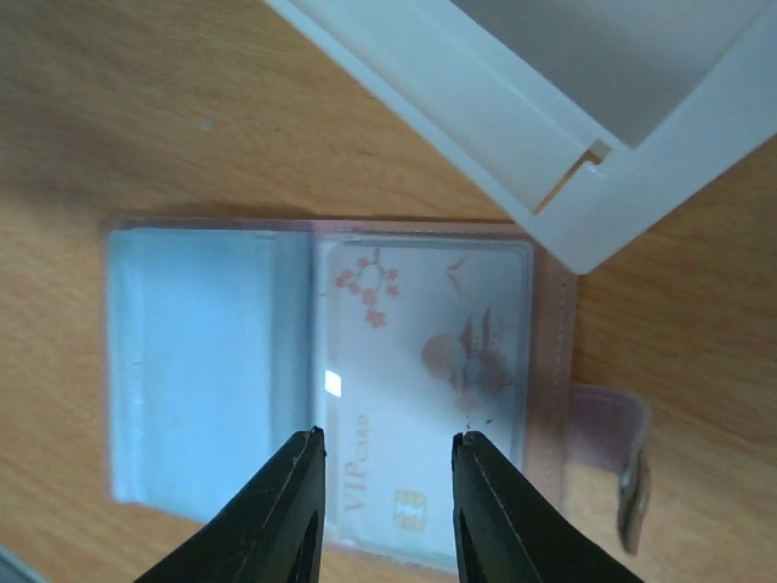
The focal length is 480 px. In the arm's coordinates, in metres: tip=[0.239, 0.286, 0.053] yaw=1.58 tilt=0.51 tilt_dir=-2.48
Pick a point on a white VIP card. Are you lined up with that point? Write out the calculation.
White VIP card: at (425, 352)
Spot straight below the gripper: (432, 403)
Gap right in the image: about -0.002 m
Gap up in the image: about 0.014 m
Image right, in the arm's axes = (cos(yaw), sin(yaw)) = (cos(1.58), sin(1.58)) = (-0.009, 1.000)
Image up, in the arm's axes = (-sin(yaw), cos(yaw)) = (-1.000, -0.009)
Move = gap right * image right + gap up * image up = -0.002 * (-0.009, 1.000) + 0.014 * (-1.000, -0.009) = (-0.014, -0.002) m
Target = tip + move = (0.239, 0.286) + (-0.014, -0.002) = (0.225, 0.284) m
Length of the move = sqrt((-0.014)^2 + (-0.002)^2) = 0.014 m
Lined up (within 0.02 m)? 0.014 < 0.02, so yes
